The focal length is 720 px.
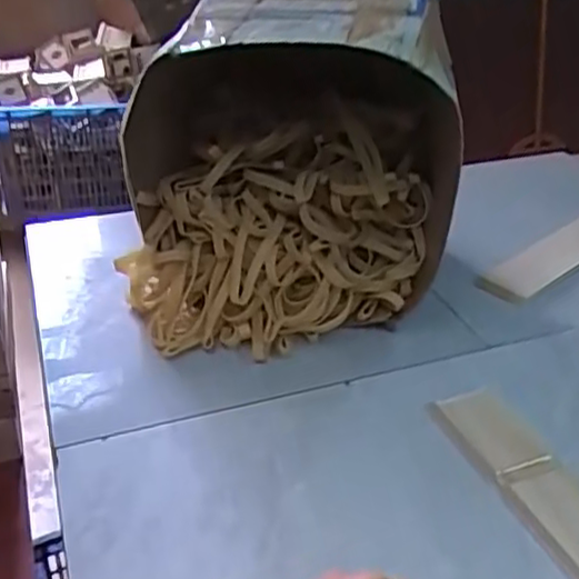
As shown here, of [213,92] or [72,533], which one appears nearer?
[72,533]

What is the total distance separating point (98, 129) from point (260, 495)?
1.559 meters

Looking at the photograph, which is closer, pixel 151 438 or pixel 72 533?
pixel 72 533

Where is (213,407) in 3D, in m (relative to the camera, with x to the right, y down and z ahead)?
(-0.064, 0.099, 0.611)

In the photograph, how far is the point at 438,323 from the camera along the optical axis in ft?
2.275

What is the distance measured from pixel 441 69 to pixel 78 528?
45.3cm

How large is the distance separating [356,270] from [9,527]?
1.695ft

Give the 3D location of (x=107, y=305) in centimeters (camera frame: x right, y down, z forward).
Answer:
(-18.8, 1.6, 74.6)

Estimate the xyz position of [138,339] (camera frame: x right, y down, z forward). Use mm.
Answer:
(-144, 48, 691)

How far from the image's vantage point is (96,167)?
6.573 feet

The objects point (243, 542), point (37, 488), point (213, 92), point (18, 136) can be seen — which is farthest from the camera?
point (18, 136)

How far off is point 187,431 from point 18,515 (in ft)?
1.293

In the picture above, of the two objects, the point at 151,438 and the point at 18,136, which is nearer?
the point at 151,438

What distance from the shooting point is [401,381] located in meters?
0.637

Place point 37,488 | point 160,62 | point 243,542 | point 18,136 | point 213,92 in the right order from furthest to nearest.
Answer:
point 18,136, point 37,488, point 213,92, point 160,62, point 243,542

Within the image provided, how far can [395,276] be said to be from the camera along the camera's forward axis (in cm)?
70.3

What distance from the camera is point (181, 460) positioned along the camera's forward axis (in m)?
0.560

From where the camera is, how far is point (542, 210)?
3.641 ft

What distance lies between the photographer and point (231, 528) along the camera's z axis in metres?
0.507

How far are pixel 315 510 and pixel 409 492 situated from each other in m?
0.070

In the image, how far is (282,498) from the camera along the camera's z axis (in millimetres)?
534

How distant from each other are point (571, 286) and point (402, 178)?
0.233 meters

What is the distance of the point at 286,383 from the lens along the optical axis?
24.93 inches
